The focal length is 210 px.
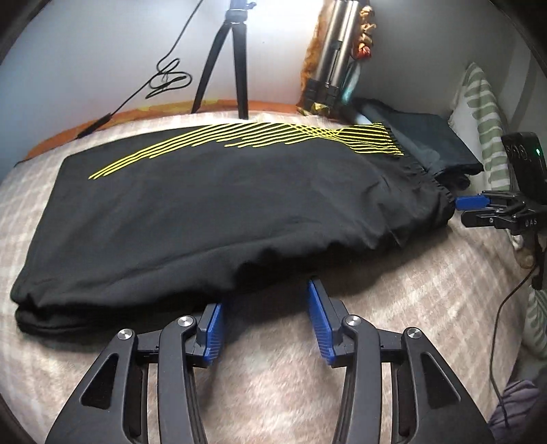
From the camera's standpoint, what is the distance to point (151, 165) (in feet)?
0.56

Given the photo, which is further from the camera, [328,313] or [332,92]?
[332,92]

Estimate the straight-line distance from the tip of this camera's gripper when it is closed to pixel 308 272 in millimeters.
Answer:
28

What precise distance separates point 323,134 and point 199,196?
0.711 ft

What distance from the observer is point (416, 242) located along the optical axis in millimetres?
188

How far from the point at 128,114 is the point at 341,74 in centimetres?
38.3

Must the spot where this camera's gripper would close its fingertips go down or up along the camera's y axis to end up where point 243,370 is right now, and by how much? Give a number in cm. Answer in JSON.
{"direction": "down", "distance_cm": 4.3}

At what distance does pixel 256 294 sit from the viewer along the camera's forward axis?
4.93 inches

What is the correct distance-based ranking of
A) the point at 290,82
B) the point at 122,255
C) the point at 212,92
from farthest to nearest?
1. the point at 290,82
2. the point at 212,92
3. the point at 122,255

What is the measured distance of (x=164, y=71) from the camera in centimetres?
23.4

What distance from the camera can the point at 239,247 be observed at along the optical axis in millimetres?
122

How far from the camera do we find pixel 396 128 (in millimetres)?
298

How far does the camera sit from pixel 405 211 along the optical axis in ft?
0.58

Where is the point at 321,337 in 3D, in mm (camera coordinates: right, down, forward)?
(23, 50, 84)

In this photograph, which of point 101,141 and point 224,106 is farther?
point 224,106

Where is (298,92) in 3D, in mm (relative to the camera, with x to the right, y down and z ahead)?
(59, -280, 372)

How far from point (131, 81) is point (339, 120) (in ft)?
1.31

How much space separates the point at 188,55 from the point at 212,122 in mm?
134

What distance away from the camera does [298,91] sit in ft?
1.21

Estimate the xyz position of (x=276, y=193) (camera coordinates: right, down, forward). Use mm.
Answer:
(6, -27, 170)

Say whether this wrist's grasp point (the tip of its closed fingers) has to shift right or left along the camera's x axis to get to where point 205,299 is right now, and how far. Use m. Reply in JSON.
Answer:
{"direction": "left", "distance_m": 0.034}

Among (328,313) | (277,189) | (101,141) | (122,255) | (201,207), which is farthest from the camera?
(101,141)

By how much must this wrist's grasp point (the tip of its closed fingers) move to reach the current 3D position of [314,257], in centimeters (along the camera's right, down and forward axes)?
(2.9, -1.5, 0.1)

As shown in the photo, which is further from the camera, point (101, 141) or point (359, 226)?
point (101, 141)

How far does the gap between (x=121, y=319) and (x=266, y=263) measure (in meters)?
0.10

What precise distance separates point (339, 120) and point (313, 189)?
0.28m

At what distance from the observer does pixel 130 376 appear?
0.148 feet
